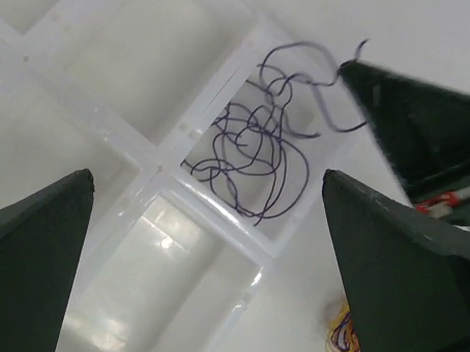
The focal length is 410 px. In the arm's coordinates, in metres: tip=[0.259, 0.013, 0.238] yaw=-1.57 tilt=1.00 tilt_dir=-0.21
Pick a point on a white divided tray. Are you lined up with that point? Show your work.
White divided tray: pixel (58, 39)
Where the gripper would land if it went straight down: (138, 174)
Gap right in the picture ≈ -0.059 m
Gap up in the picture ≈ 0.096 m
Picture right, in the arm's axes = (cos(yaw), sin(yaw)) = (cos(-1.57), sin(-1.57)) = (0.001, -1.000)
Picture up, in the arm's axes = (-sin(yaw), cos(yaw)) = (1.000, 0.001)
Move = gap right × picture right + gap up × picture up = -0.059 × (0.001, -1.000) + 0.096 × (1.000, 0.001) = (0.096, 0.059) m
Goal = tip + move = (0.259, 0.013) + (0.096, 0.059) = (0.355, 0.072) m
Length of the move = √(0.096² + 0.059²) = 0.113 m
Lined up (within 0.02 m)? 0.113 ≥ 0.02, so no
